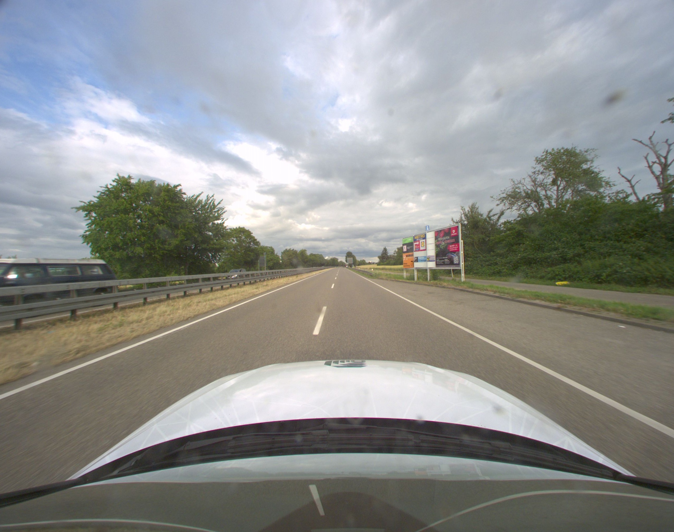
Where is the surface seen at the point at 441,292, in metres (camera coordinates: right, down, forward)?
(5.30, 1.47, 13.41)

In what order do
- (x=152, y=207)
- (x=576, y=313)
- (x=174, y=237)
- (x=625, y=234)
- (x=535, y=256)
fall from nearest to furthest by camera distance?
(x=576, y=313)
(x=625, y=234)
(x=535, y=256)
(x=152, y=207)
(x=174, y=237)

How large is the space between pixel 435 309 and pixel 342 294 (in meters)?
5.74

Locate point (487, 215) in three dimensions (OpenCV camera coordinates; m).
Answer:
(15.55, -5.20, 26.97)

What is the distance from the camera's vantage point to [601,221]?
1550cm

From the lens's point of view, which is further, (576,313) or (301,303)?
(301,303)

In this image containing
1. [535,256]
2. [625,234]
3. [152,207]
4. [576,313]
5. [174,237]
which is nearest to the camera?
[576,313]

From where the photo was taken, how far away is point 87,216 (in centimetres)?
2398

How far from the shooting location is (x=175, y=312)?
8372mm

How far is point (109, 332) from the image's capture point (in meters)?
5.76

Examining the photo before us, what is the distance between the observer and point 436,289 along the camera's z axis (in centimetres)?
1473

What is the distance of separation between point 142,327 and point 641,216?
23604mm

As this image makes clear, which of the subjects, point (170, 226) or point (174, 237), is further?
point (174, 237)

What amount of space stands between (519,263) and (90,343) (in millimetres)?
23782

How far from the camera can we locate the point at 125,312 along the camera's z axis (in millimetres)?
8182

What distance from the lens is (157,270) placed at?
2692 centimetres

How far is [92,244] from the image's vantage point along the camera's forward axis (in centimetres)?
2290

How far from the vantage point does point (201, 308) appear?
9.00 metres

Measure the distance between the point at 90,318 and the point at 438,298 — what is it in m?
12.5

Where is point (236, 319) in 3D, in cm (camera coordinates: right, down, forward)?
(-312, 161, 748)

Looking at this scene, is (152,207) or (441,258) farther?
(152,207)

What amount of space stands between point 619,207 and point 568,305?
12.7 metres

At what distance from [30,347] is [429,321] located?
27.5 feet
